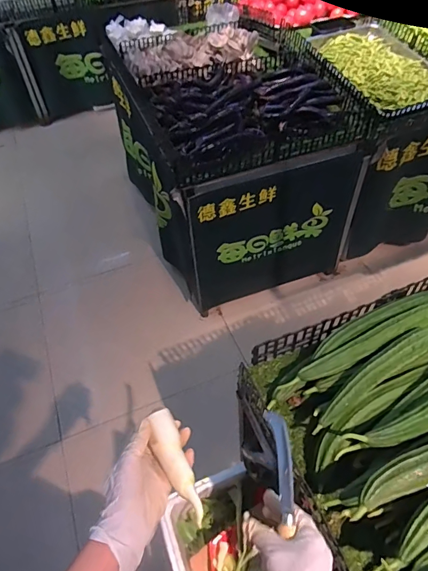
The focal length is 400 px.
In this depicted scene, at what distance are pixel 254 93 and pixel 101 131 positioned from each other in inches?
66.43

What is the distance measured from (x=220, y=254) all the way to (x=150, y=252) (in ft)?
1.899

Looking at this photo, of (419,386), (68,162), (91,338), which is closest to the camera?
(419,386)

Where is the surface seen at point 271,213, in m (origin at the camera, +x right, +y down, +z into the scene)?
(0.213, -0.266, 1.460)

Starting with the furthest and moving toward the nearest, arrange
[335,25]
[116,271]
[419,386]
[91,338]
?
[116,271] → [91,338] → [335,25] → [419,386]

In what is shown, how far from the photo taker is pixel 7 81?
2.371 m

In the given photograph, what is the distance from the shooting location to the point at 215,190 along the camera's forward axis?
1.289 metres

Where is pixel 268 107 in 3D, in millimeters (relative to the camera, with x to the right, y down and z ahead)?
(172, -560, 1248)

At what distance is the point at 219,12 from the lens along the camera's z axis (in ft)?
5.565

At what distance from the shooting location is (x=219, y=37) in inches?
60.03

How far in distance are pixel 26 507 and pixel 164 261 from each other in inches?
43.90

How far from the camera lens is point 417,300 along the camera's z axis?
0.786 metres

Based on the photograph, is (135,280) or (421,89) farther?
(135,280)

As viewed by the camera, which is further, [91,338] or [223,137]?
[91,338]

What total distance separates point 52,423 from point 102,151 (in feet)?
6.107

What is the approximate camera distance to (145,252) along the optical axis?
2.000 meters

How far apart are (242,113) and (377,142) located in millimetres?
473

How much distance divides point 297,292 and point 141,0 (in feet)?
5.815

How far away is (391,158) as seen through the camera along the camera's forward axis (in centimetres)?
140.2

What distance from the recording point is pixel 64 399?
1.621 m

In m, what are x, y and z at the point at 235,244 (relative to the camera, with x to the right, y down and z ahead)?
(0.083, -0.157, 1.528)

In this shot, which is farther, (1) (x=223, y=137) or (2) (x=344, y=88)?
(2) (x=344, y=88)

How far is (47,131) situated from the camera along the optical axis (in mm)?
2495
